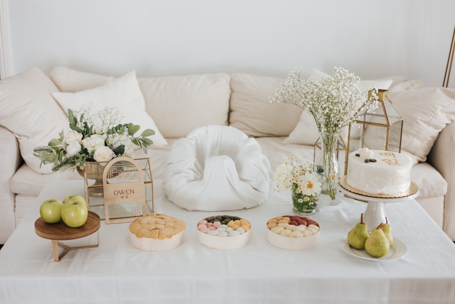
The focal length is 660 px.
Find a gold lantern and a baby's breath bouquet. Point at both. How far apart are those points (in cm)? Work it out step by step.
Gold lantern: pixel (376, 127), depth ≈ 259.5 cm
Baby's breath bouquet: pixel (327, 113), depth ≈ 249.4 cm
Gap in the image plane ≈ 21.2 cm
Depth gap = 259.5 - 249.4 = 10.1 cm
Distance = √(gap in the image plane² + depth gap²) = √(21.2² + 10.1²) = 23.5 cm
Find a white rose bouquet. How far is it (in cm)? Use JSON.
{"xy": [92, 141], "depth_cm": 248.9}
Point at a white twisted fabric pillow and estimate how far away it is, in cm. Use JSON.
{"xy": [217, 171], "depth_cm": 250.4}
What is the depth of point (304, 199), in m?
2.47
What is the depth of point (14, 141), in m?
3.29
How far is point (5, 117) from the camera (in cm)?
324.0
